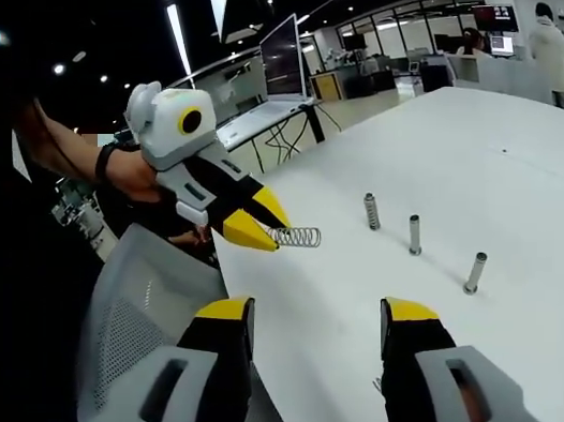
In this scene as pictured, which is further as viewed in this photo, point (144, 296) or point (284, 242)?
point (144, 296)

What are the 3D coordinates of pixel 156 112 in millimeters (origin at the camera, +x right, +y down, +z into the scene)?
(-111, -82, 161)

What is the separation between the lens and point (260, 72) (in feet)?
17.040

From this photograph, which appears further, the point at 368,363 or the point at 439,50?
the point at 439,50

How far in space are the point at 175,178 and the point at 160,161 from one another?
0.074 ft

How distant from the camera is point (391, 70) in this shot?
405.7 cm

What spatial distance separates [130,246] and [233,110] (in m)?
6.054

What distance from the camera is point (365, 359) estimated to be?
17.7 cm

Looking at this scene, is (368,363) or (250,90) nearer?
(368,363)

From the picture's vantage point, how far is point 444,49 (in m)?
2.981

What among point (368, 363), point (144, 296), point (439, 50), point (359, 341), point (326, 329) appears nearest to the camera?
point (368, 363)

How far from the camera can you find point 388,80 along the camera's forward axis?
162.03 inches

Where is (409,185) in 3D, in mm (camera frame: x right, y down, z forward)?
(220, -43, 351)

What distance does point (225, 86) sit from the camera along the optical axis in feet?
17.361

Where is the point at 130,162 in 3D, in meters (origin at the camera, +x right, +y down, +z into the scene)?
(-0.177, -0.053, 0.215)

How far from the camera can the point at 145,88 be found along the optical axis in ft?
0.524

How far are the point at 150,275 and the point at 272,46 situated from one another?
0.693m

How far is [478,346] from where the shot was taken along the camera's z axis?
0.122 meters

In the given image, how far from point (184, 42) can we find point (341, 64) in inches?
142.40

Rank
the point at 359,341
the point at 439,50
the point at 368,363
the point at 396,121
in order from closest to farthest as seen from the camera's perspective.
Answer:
the point at 368,363, the point at 359,341, the point at 396,121, the point at 439,50

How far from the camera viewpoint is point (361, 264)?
27.3 cm

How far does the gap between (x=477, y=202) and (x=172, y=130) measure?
40.0 centimetres

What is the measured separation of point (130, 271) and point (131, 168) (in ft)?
0.437
